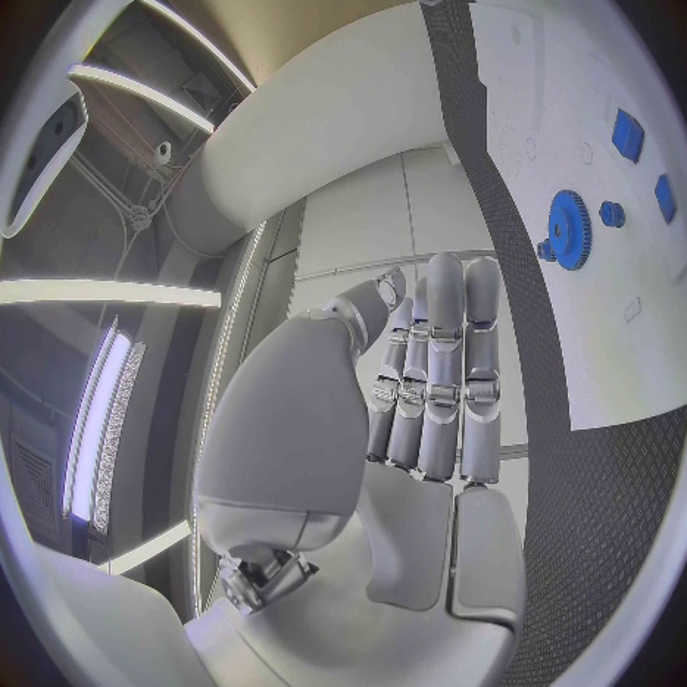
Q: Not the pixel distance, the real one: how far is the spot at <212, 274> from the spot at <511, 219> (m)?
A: around 2.05 metres
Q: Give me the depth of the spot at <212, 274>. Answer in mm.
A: around 1602 millimetres
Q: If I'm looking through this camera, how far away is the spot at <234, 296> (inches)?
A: around 53 inches
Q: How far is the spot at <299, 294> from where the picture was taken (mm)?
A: around 1339 millimetres
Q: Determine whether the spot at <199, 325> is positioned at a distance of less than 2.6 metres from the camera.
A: yes
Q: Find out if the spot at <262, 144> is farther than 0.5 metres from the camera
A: yes
